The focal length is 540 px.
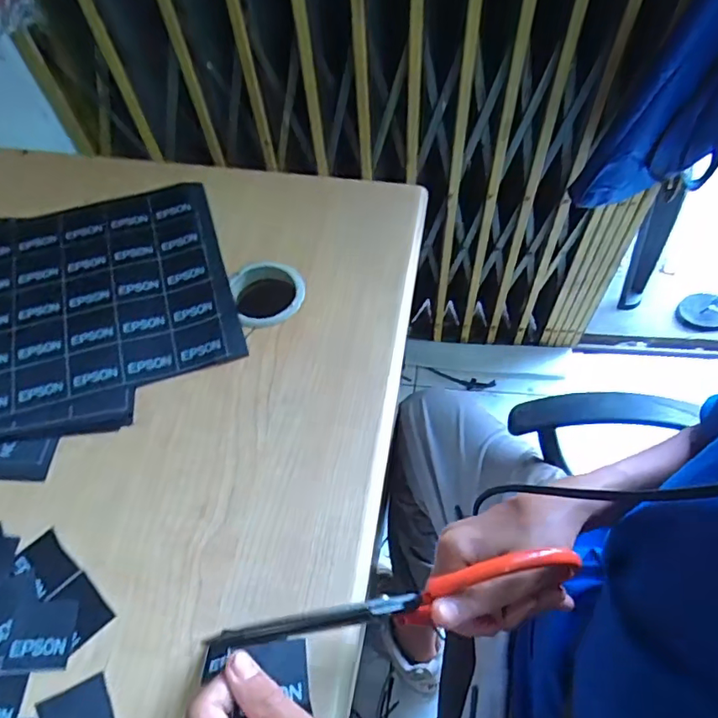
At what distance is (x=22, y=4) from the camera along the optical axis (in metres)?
0.688

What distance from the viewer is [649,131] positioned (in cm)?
69.1

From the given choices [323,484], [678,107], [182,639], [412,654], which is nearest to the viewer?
[182,639]

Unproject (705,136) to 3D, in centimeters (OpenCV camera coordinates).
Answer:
(44.5, -28.3, 68.7)

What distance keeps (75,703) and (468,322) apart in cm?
105.7

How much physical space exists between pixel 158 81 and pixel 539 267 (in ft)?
2.433

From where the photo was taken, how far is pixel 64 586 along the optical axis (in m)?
0.343

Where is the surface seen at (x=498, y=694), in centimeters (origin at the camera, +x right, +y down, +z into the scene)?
(13.7, 32.9, 49.8)

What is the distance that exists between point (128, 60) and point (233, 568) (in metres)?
0.831

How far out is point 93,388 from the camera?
16.46 inches

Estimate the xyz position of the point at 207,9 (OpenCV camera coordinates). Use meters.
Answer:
(-0.207, -0.480, 0.797)

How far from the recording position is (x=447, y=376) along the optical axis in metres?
1.241

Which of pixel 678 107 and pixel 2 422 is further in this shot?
pixel 678 107

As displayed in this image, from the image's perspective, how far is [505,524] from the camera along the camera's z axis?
321 mm

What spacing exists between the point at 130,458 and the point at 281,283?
19.0cm

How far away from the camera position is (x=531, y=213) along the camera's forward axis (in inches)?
37.77

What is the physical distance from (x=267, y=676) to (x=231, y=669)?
19mm

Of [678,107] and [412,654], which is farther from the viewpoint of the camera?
[412,654]

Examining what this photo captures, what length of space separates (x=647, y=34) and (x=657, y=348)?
75.5 centimetres

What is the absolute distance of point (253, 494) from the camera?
1.221 ft

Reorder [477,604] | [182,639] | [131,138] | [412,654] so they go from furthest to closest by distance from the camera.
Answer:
[131,138], [412,654], [182,639], [477,604]

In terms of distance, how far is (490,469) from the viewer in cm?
65.6

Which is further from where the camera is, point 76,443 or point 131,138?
point 131,138
